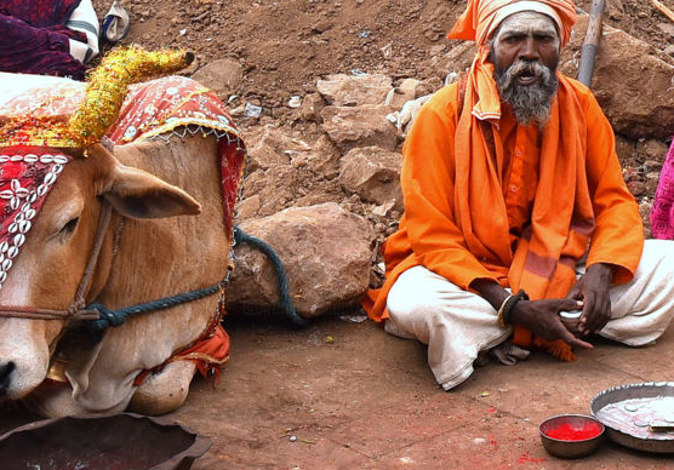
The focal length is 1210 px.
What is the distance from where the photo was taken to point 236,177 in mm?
5365

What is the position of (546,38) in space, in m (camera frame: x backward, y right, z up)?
(-5.67, 0.98, 0.92)

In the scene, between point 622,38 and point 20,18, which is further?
point 20,18

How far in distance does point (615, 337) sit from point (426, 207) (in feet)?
3.61

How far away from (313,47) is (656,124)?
2.43 m

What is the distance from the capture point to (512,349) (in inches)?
220

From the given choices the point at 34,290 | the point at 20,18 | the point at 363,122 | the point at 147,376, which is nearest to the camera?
the point at 34,290

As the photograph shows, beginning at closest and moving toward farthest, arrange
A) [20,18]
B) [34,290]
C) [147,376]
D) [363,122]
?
1. [34,290]
2. [147,376]
3. [363,122]
4. [20,18]

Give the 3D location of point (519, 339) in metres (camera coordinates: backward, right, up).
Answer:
(-5.58, 0.84, -0.48)

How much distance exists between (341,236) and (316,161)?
4.45 ft

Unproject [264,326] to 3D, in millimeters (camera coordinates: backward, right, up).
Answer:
(-6132, -367, -466)

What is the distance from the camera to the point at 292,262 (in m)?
5.99

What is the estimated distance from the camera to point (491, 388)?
5.29m

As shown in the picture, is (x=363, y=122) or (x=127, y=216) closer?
(x=127, y=216)

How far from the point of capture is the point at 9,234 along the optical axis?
407 centimetres

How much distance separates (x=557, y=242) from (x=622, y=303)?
427 mm

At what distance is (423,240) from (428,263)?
0.36 ft

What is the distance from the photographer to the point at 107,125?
175 inches

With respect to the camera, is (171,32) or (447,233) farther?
(171,32)

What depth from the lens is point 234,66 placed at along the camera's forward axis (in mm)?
8584

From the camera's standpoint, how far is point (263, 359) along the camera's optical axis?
5.72m

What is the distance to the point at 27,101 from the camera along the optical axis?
5.31m

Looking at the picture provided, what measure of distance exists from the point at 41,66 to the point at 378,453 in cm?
495
